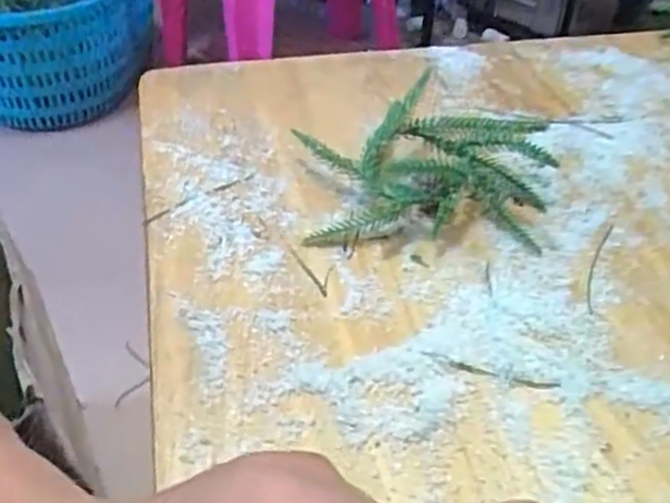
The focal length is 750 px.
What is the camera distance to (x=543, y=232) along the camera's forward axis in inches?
15.42

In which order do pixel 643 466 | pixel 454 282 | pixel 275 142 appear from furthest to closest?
pixel 275 142
pixel 454 282
pixel 643 466

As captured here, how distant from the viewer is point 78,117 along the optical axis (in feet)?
5.957

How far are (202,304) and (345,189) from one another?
0.110 metres

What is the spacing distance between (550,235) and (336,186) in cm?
11.9

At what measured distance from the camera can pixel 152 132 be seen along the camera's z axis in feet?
1.520

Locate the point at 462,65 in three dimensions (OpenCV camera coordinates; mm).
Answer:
(91, -132, 532)

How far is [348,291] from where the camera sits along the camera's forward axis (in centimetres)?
35.9

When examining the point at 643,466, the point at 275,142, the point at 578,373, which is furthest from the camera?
the point at 275,142

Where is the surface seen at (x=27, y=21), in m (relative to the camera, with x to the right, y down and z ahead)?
(-0.671, -0.503, 1.655)

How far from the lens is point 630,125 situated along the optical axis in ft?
1.548

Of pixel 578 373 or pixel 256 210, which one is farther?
pixel 256 210

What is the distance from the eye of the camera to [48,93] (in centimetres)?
176.9

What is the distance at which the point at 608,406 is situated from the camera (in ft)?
1.011

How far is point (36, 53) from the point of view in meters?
1.708

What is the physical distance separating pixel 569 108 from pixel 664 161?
3.08 inches

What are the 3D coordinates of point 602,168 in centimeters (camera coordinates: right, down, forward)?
(15.8, -4.9, 44.0)

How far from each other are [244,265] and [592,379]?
0.562 ft

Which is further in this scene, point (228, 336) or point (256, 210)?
point (256, 210)

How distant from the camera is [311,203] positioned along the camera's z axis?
412 mm

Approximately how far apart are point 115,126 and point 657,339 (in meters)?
1.781

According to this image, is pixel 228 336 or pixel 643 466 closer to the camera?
pixel 643 466

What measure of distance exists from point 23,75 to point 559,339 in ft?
5.483
